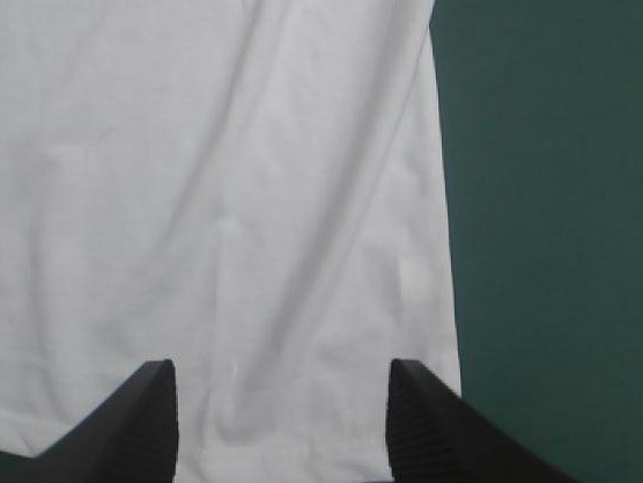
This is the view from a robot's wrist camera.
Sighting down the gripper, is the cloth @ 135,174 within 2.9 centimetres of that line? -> No.
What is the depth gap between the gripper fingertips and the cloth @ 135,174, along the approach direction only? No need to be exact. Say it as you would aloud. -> Seventeen centimetres.
